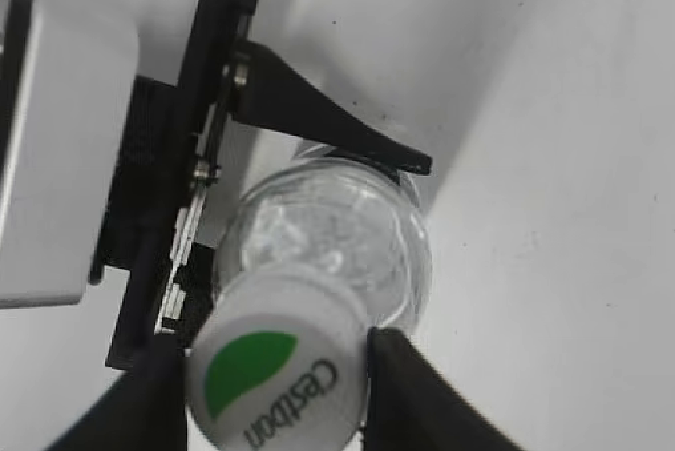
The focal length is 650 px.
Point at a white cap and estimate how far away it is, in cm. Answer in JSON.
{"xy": [277, 377], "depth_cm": 10.7}
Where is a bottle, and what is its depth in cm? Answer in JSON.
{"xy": [300, 334], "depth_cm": 10.6}
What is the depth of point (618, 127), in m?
0.24
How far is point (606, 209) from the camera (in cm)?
25.3
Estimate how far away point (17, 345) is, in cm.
32.5
